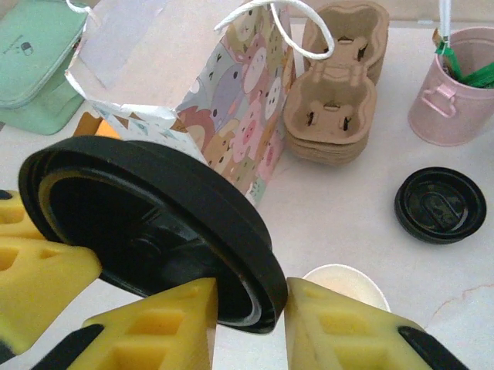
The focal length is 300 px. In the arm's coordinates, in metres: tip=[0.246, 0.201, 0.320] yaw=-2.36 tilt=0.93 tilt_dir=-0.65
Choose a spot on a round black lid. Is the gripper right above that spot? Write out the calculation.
Round black lid: pixel (148, 225)
Going straight down, the gripper lands at: (249, 293)
Offset right in the image ~ -0.038 m
Offset up in the image ~ 0.024 m
Image right, in the arm's axes = (cos(yaw), sin(yaw)) = (cos(-2.36), sin(-2.36)) = (-0.710, -0.704)
Image up, in the arm's axes = (-sin(yaw), cos(yaw)) = (0.704, -0.710)
Move = offset right * image right + offset up * image up = -0.038 * (-0.710, -0.704) + 0.024 * (0.704, -0.710) = (0.044, 0.010) m
Goal = tip + move = (0.246, 0.201) + (0.044, 0.010) = (0.290, 0.211) m
Length of the move = sqrt(0.044**2 + 0.010**2) = 0.045 m
Lined up (within 0.02 m)? 0.045 >= 0.02, so no
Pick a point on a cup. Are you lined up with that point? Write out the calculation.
Cup: pixel (343, 279)
Going straight down, the gripper lands at: (249, 293)
Offset right in the image ~ 0.051 m
Offset up in the image ~ 0.031 m
Image right, in the arm's axes = (cos(yaw), sin(yaw)) = (cos(-2.36), sin(-2.36)) = (-0.710, -0.704)
Image up, in the arm's axes = (-sin(yaw), cos(yaw)) = (0.704, -0.710)
Move = offset right * image right + offset up * image up = 0.051 * (-0.710, -0.704) + 0.031 * (0.704, -0.710) = (-0.014, -0.058) m
Goal = tip + move = (0.246, 0.201) + (-0.014, -0.058) = (0.232, 0.143) m
Length of the move = sqrt((-0.014)**2 + (-0.058)**2) = 0.060 m
Lined up (within 0.02 m)? 0.060 >= 0.02, so no
